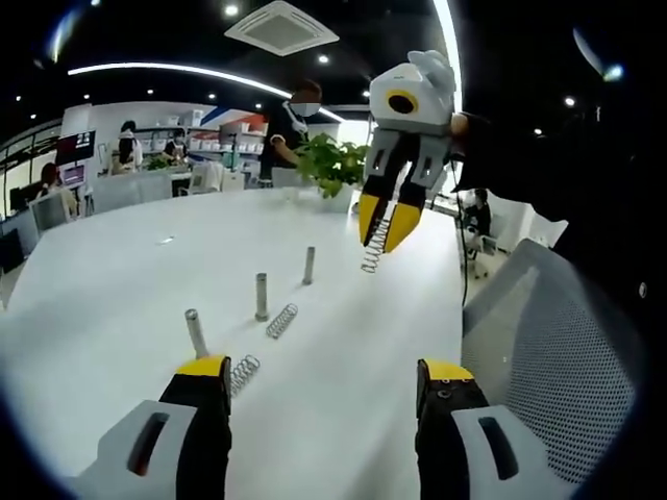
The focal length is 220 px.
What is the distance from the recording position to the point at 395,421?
142mm

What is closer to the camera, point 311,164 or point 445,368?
point 445,368

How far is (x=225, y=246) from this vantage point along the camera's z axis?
16.58 inches

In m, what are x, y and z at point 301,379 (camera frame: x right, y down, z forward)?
(-0.026, 0.109, 0.176)

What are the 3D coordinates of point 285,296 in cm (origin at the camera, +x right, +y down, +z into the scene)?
(-6.3, 5.2, 29.5)

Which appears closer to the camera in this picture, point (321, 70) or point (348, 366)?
point (348, 366)

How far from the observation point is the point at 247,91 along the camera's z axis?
3.401 metres

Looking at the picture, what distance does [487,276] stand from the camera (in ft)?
8.668

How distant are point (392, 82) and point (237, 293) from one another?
0.304 metres

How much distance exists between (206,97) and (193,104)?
0.310 metres

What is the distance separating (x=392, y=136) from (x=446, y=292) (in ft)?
0.988

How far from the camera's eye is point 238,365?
174 mm

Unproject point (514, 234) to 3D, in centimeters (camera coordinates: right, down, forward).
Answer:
(361.8, -46.8, 322.5)

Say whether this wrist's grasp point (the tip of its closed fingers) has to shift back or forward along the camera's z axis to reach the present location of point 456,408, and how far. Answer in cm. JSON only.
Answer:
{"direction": "back", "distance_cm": 5.8}

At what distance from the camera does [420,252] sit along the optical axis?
572 millimetres

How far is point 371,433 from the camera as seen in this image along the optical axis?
0.130 m

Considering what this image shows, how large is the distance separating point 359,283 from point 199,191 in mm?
2835

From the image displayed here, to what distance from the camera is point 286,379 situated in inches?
6.80

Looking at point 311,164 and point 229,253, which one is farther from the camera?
point 311,164

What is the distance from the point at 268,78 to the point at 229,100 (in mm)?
995

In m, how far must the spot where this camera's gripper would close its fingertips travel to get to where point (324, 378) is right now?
0.084

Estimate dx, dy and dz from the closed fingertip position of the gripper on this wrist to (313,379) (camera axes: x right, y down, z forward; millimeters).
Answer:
(-20, 51, 62)

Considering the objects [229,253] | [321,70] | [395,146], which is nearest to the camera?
[395,146]

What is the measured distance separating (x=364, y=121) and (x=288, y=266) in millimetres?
5233

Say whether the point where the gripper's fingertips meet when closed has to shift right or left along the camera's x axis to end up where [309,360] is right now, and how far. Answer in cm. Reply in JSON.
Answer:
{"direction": "left", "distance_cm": 2.5}

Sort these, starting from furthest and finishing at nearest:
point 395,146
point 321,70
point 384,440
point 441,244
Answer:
point 321,70
point 441,244
point 395,146
point 384,440

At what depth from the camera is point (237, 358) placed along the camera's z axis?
7.16 inches
